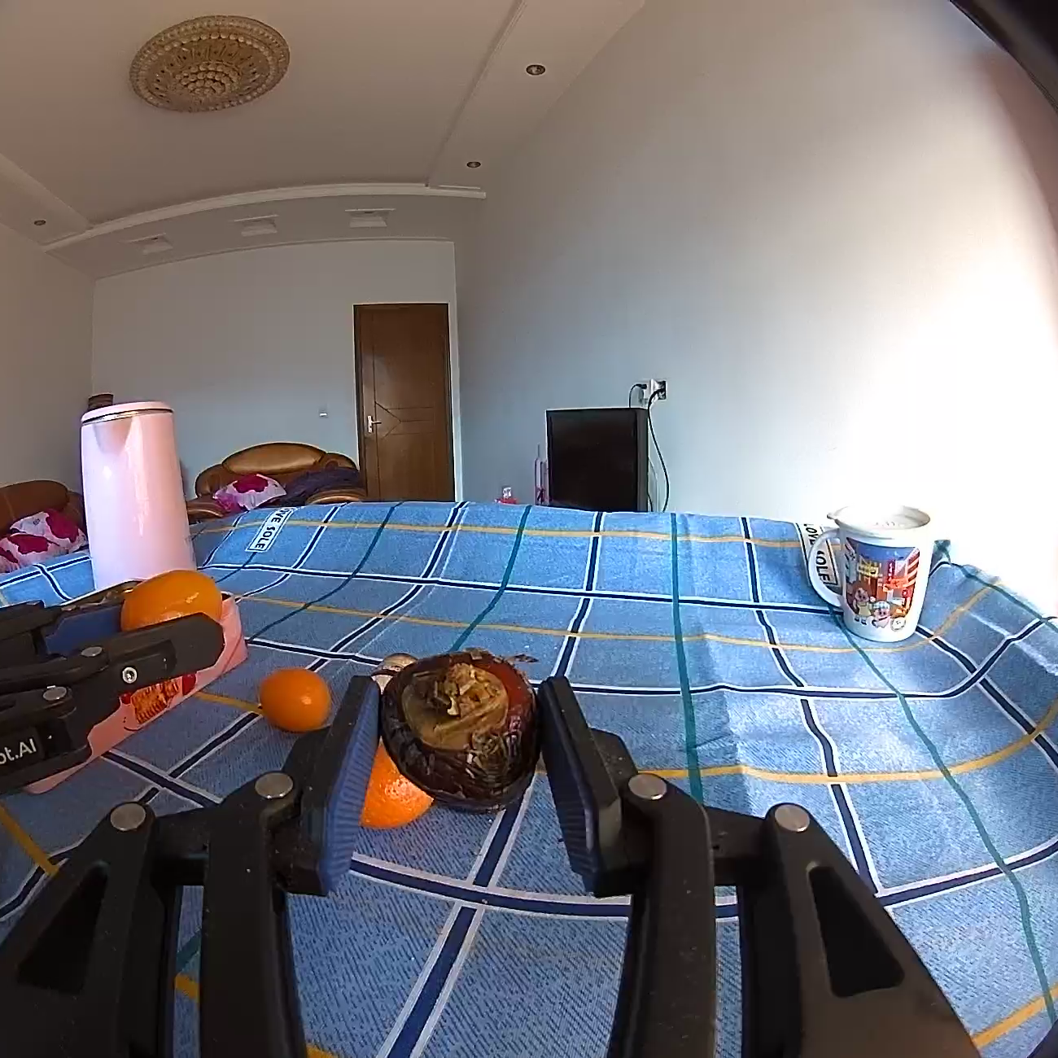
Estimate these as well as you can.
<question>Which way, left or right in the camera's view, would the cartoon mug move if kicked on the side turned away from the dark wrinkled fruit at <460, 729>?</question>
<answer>Left.</answer>
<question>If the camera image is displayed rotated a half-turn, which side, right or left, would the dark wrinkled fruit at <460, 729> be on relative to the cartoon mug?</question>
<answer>Right.</answer>
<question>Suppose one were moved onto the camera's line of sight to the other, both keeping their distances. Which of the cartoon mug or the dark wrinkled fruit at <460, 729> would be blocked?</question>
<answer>The cartoon mug.</answer>
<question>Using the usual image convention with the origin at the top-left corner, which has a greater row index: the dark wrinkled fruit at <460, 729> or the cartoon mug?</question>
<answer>The dark wrinkled fruit.</answer>
